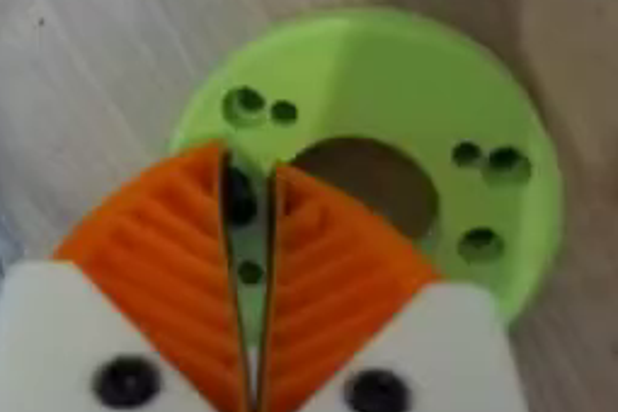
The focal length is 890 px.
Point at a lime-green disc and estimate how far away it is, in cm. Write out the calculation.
Location: (376, 166)
Edges: (239, 52), (561, 215)
Apparent size = sqrt((561 - 239)^2 + (215 - 52)^2) = 361 px
Physical size ≈ 7.7 cm
Distance from the camera = focal length * physical size / apparent size = 890 * 7.7 / 361 = 19.0 cm
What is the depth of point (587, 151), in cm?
20.0
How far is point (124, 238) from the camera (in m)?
0.173
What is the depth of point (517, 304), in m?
0.195
